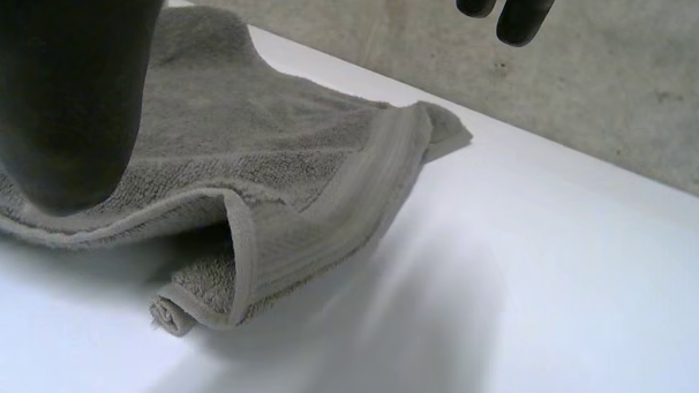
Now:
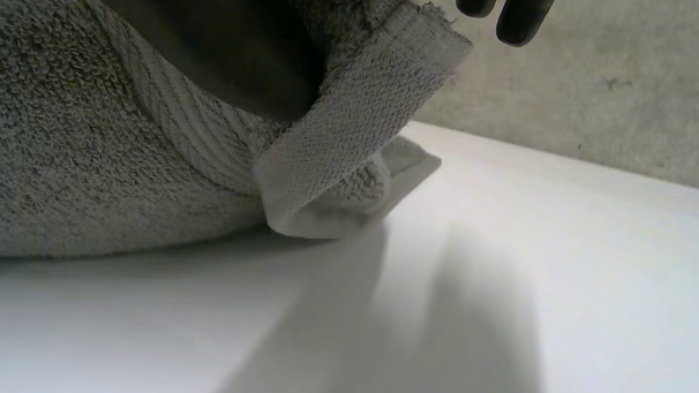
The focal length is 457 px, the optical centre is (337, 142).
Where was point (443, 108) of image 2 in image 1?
[489, 97]
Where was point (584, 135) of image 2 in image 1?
[625, 142]
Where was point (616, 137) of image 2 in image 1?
[657, 149]
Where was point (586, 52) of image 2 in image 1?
[642, 62]
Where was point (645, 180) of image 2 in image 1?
[677, 194]
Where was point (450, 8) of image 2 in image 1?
hidden
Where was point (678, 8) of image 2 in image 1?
out of view
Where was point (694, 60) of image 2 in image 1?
out of view
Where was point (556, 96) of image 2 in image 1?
[604, 101]
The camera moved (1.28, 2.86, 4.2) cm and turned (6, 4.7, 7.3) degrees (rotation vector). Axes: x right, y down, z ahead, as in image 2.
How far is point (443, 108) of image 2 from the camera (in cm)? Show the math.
In image 1: (489, 97)
Lens distortion: small
Corrected for the turn = (489, 97) rotated by (-6, -4.7, -7.3) degrees = (444, 129)
Shift in y = 129 − 108 = 21 px
Pixels from centre = 129 − 142 = -13 px
Depth = (focal length × move down − pixels from centre × move ahead) / shift = (457 × 2.86 − (-13) × 4.2) / 21 = (1307.02 − (-54.6)) / 21 = 1361.62 / 21 = 64.8 cm
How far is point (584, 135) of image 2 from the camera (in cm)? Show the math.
In image 1: (625, 142)
Lens distortion: small
Corrected for the turn = (625, 142) rotated by (-6, -4.7, -7.3) degrees = (576, 156)
Shift in y = 156 − 135 = 21 px
Pixels from centre = 156 − 142 = 14 px
Depth = (focal length × move down − pixels from centre × move ahead) / shift = (457 × 2.86 − 14 × 4.2) / 21 = (1307.02 − 58.8) / 21 = 1248.22 / 21 = 59.4 cm
